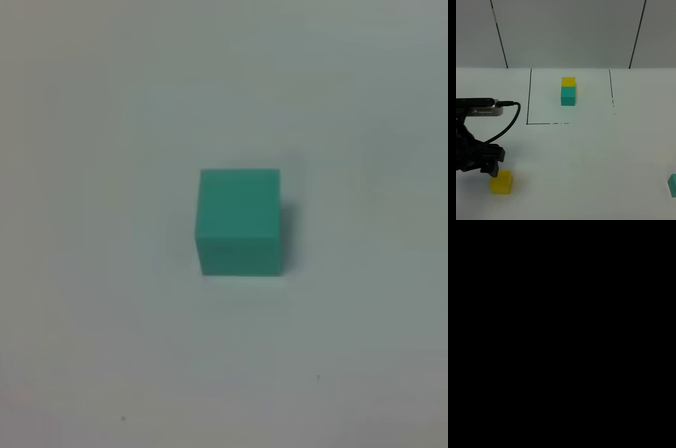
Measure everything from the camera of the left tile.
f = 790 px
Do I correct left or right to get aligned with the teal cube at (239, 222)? Left.
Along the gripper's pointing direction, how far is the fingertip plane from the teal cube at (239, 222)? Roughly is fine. 0.24 metres.
